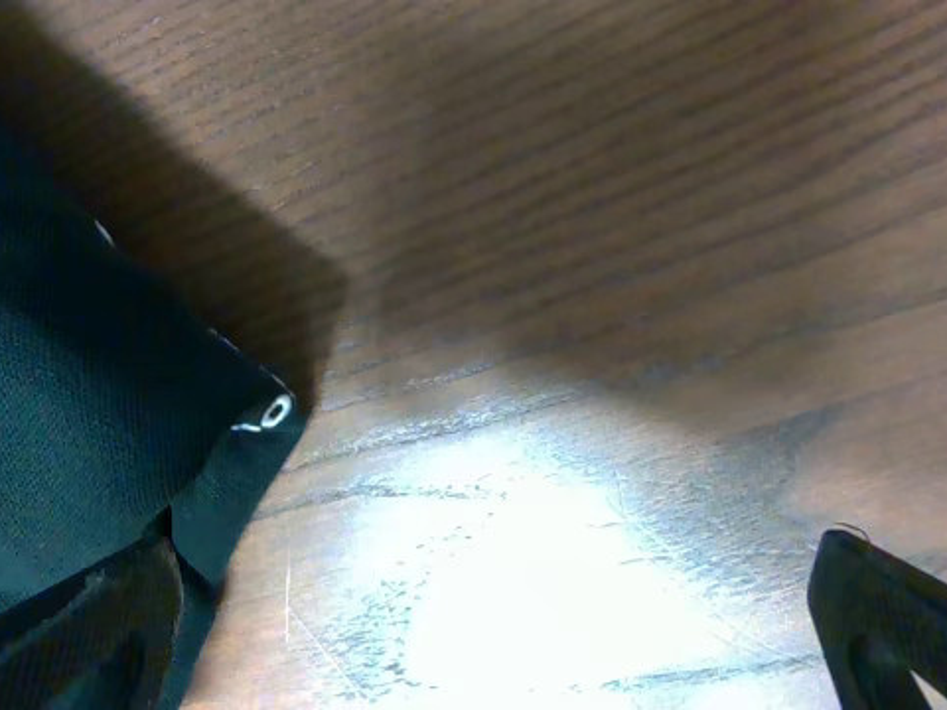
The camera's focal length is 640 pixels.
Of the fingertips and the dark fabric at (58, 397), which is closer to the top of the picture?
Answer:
the dark fabric at (58, 397)
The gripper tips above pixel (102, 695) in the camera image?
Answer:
yes
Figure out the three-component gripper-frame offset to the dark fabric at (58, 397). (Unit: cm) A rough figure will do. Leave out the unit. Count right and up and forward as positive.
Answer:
[-8, +1, +3]
